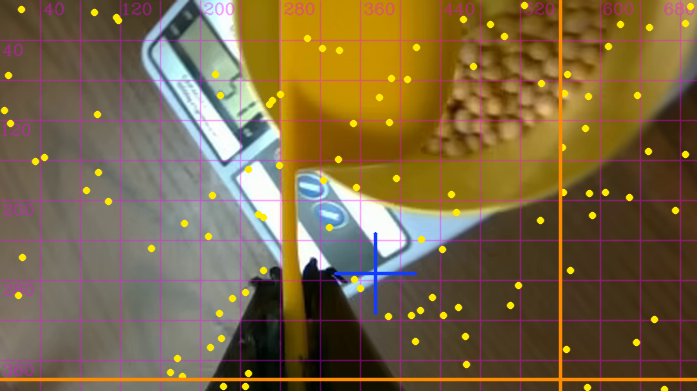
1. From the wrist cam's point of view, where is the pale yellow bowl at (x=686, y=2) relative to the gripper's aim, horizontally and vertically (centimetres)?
right 9.6 and up 4.7
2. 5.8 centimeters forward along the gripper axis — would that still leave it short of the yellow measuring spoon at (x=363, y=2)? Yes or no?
no
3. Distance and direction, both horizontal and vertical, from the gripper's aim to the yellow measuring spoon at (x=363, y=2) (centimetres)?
right 1.5 and up 5.1
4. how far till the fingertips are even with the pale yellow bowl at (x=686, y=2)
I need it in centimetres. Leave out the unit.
5.7
